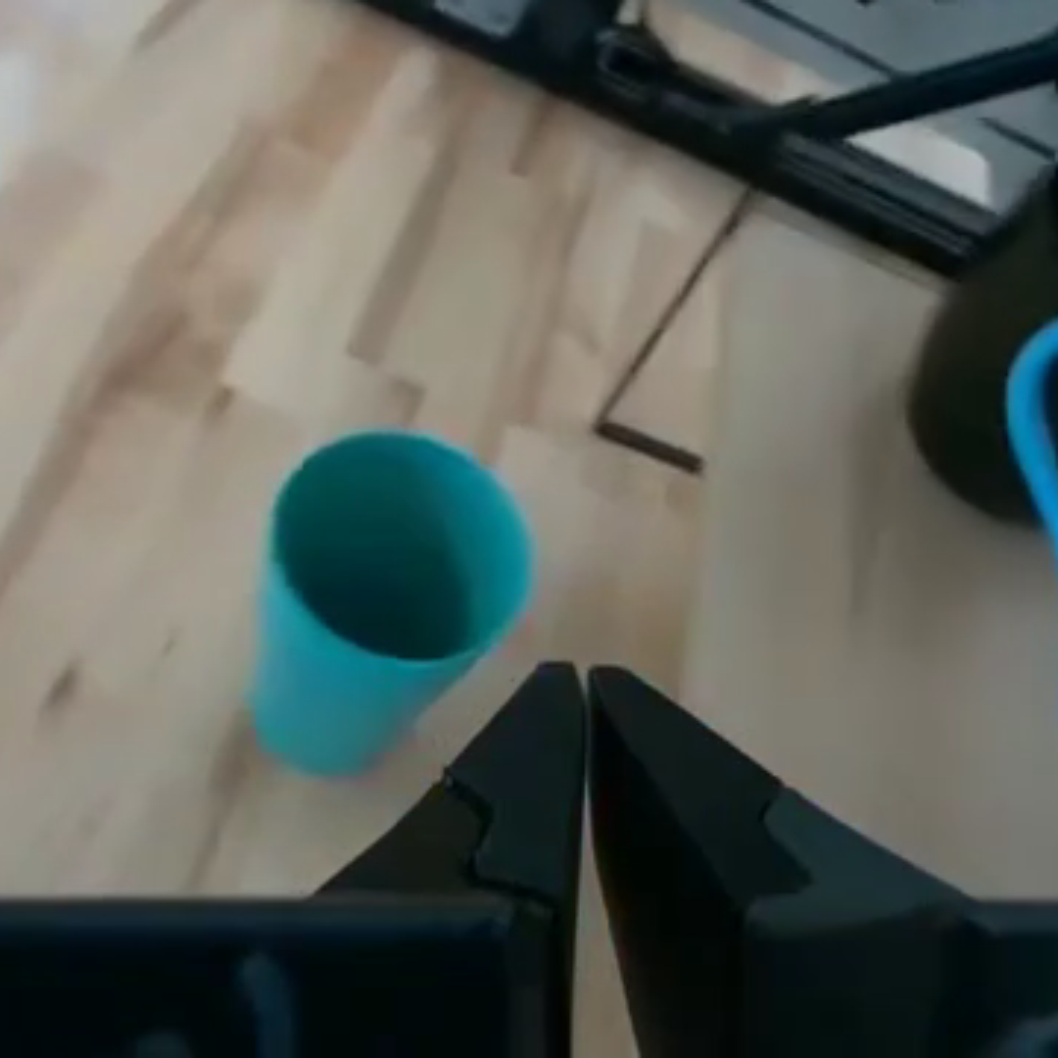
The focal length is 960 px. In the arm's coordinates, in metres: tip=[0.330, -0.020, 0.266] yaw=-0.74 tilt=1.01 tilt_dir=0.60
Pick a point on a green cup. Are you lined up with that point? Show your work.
Green cup: at (383, 624)
Going straight down, the gripper lands at: (262, 1030)
Offset right in the image ≈ 0.022 m
Offset up in the image ≈ 0.136 m
Image right, in the arm's axes = (cos(yaw), sin(yaw)) = (cos(-0.74), sin(-0.74)) = (0.738, -0.674)
Image up, in the arm's axes = (-sin(yaw), cos(yaw)) = (0.674, 0.738)
Move = offset right × image right + offset up × image up = 0.022 × (0.738, -0.674) + 0.136 × (0.674, 0.738) = (0.108, 0.086) m
New position = tip + move = (0.330, -0.020) + (0.108, 0.086) = (0.438, 0.066) m
Distance to move = √(0.108² + 0.086²) = 0.138 m
Lined up (within 0.02 m)? 0.138 ≥ 0.02, so no
